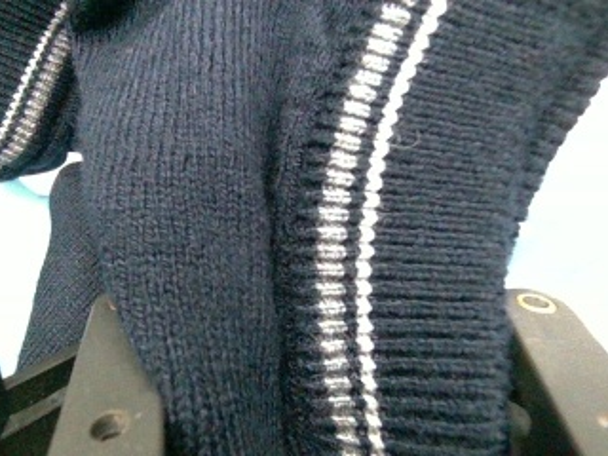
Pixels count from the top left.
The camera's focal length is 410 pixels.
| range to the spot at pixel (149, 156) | 6 centimeters. |
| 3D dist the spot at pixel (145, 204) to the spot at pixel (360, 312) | 4 centimeters. |
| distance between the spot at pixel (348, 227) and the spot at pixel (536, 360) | 3 centimeters. |
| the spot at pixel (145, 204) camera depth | 6 centimeters. |
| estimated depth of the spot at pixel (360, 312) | 6 centimeters. |
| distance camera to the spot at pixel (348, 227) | 6 centimeters. |
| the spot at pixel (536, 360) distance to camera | 6 centimeters. |
